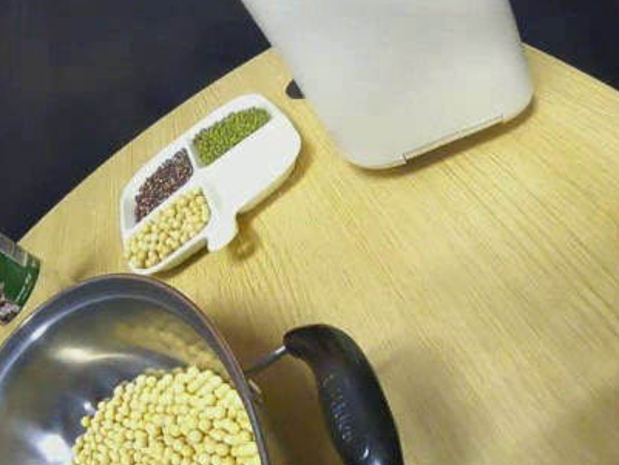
Work out how far the point at <290, 230> is from the point at <448, 379>. Give it in metres. Answer in a sentence.
In the real scene, the point at <290, 230> and the point at <448, 379> are separated by 0.139m, point to point.

The point at <392, 34> and the point at <345, 195>: which of them is farther from the lens? Answer in a sentence.
As for the point at <392, 34> and the point at <345, 195>, the farther away is the point at <345, 195>.

For this image, determine the depth of the point at <221, 45>. Give it in metres. Answer in a sentence.
The point at <221, 45> appears at a camera distance of 0.561m.

distance camera the point at <361, 95>
Give it in metres. Answer in a sentence.
The distance between the lens and the point at <361, 95> is 0.228m.

